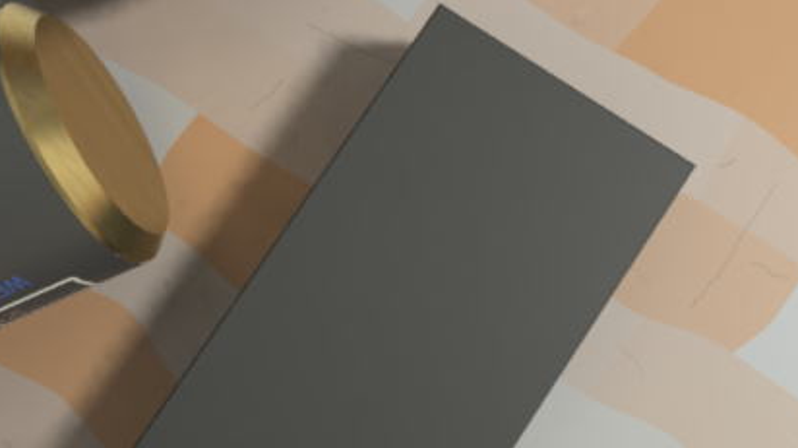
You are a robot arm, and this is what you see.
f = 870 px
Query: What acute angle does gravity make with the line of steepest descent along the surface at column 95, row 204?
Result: 27 degrees
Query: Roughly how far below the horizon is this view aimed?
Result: 80 degrees
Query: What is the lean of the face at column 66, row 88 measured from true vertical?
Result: 0 degrees
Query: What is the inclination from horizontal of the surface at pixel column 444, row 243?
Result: 0 degrees
